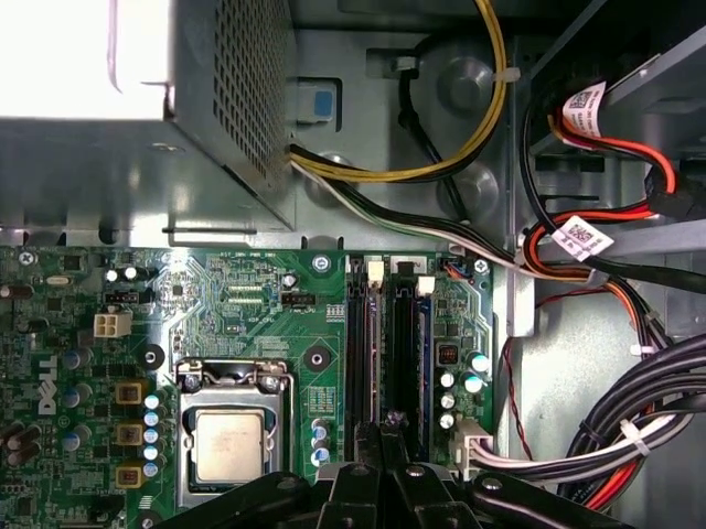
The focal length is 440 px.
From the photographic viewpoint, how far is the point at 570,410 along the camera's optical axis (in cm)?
21.9

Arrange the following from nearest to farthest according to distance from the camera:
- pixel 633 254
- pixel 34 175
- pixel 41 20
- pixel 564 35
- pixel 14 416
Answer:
pixel 41 20 → pixel 34 175 → pixel 633 254 → pixel 564 35 → pixel 14 416

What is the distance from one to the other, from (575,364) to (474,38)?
0.17 m

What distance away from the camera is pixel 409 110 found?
21.2cm

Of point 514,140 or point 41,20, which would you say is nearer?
point 41,20

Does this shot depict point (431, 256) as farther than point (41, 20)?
Yes

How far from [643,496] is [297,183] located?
9.30 inches

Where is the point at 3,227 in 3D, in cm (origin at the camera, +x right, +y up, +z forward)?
(-16.2, 1.9, 20.0)

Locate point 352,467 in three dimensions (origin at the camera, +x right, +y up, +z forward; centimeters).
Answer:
(0.0, -5.1, 11.3)

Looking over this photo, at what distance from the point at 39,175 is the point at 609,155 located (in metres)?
0.23

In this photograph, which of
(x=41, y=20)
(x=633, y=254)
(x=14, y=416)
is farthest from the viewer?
(x=14, y=416)

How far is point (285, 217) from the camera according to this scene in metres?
0.17

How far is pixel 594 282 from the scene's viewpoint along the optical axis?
17.2cm

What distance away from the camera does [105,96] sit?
58 mm

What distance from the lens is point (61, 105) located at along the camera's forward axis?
0.189 feet

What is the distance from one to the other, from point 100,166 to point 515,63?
0.20 metres

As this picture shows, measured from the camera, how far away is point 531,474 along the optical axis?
158 millimetres

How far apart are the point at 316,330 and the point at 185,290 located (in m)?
0.06

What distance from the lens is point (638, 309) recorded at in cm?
17.0

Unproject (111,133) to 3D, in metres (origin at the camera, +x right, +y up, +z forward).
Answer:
(-0.036, 0.020, 0.064)

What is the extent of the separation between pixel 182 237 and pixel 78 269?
0.159ft

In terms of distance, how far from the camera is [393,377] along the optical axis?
0.19 meters

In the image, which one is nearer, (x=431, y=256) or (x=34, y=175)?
(x=34, y=175)
